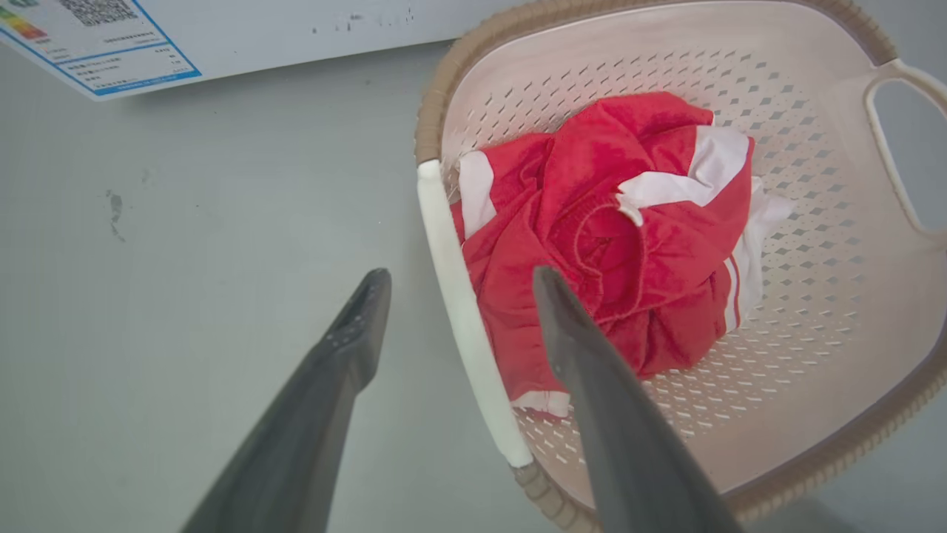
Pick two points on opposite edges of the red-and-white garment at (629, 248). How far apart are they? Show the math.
Actual span: about 20.4 cm
Opposite edges: (577, 114), (676, 368)
Span in pixels = sqrt((676 - 577)^2 + (368 - 114)^2) = 273 px
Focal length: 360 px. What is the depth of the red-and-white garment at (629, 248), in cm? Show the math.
Distance from the camera = focal length * actual span / span in pixels = 360 * 20.4 / 273 = 26.9 cm
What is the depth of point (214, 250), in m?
0.294
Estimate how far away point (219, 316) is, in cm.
28.8
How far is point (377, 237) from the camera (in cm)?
31.3
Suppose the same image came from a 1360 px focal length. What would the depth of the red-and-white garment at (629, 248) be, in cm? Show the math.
Distance from the camera = focal length * actual span / span in pixels = 1360 * 20.4 / 273 = 101.6 cm
